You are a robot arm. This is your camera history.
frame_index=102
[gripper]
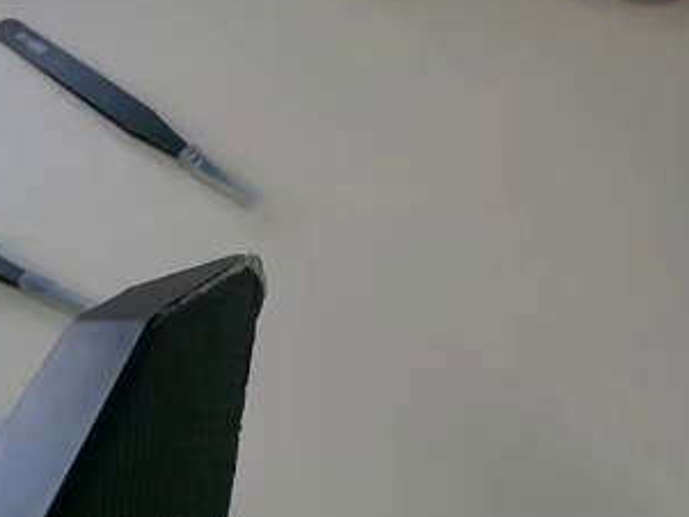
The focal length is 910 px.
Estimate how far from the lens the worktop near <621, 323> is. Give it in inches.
7.4

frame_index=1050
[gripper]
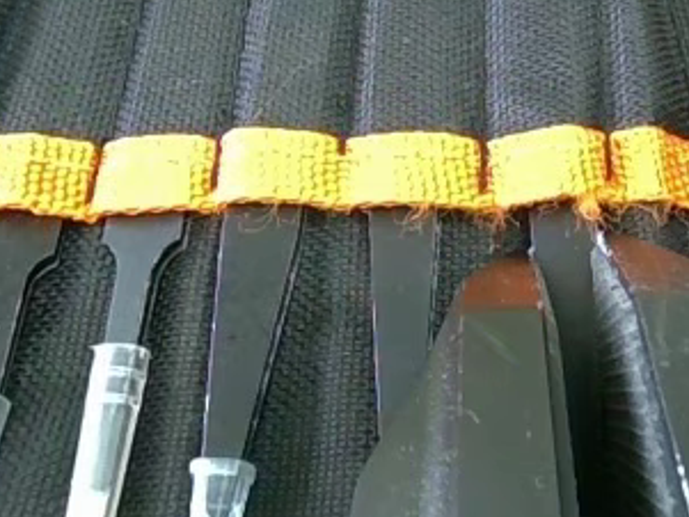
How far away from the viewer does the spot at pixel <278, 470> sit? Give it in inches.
3.8

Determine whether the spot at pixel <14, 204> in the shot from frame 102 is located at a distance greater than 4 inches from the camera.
yes

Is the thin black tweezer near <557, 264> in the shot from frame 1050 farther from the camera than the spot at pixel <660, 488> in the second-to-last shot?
no

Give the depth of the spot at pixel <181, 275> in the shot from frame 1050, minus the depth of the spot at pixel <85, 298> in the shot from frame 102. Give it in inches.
-4.0

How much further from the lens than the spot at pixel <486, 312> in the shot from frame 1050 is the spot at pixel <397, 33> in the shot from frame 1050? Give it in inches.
1.6

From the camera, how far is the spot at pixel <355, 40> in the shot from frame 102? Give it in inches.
10.1

